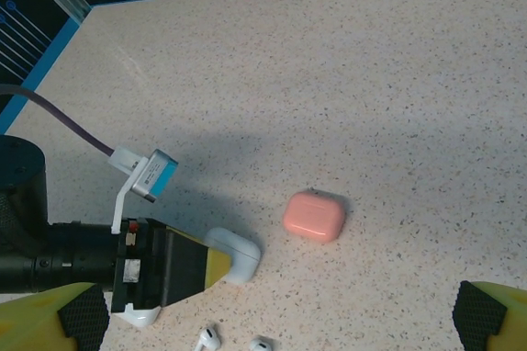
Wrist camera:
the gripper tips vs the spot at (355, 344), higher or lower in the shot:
higher
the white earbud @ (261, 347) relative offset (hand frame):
13 millimetres left / 209 millimetres down / 143 millimetres forward
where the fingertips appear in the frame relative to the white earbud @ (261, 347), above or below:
above
